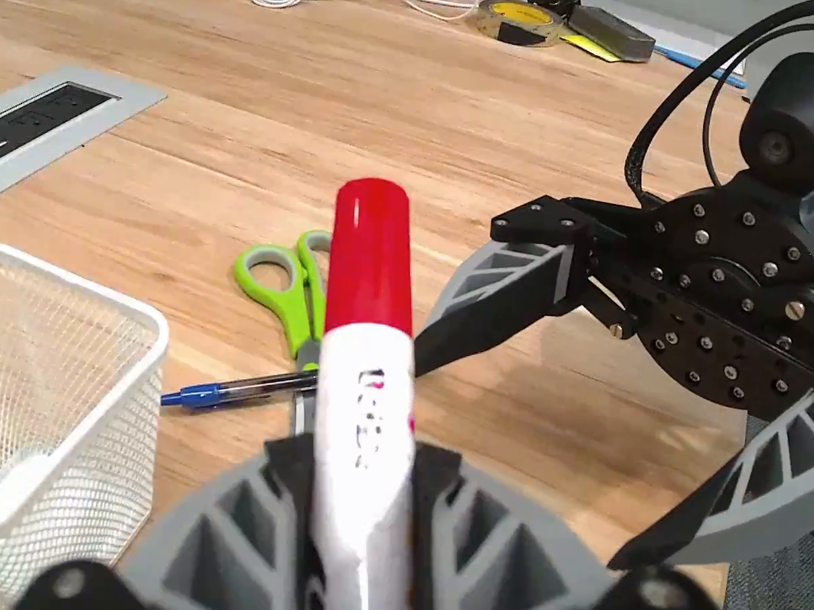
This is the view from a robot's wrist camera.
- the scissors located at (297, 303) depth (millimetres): 377
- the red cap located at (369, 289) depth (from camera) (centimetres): 12
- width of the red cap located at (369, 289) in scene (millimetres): 16
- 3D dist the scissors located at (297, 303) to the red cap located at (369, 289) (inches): 10
